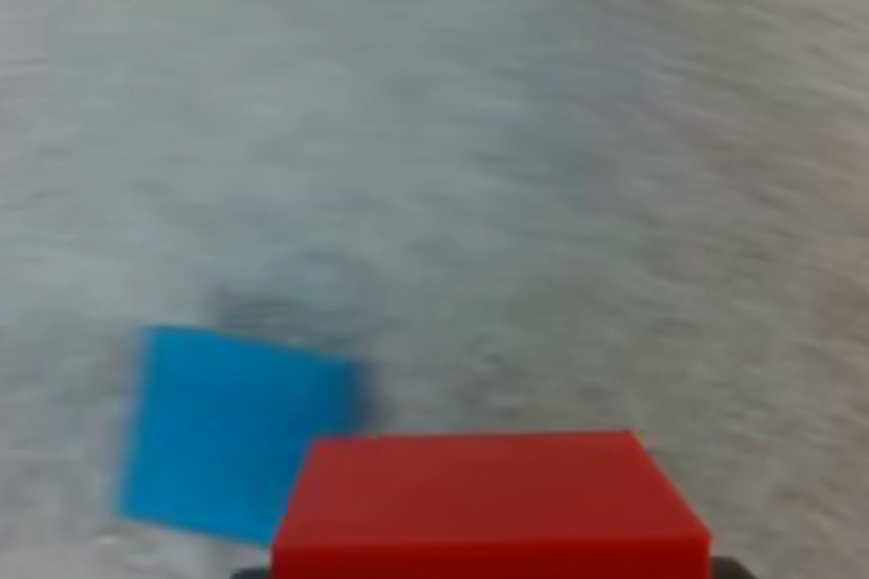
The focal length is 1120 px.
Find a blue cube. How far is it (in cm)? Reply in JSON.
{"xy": [232, 431], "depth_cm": 23.5}
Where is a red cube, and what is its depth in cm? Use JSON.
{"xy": [490, 574], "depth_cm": 9.7}
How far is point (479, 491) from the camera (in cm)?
11.1
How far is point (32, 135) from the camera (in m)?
0.27
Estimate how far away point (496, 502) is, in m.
0.11
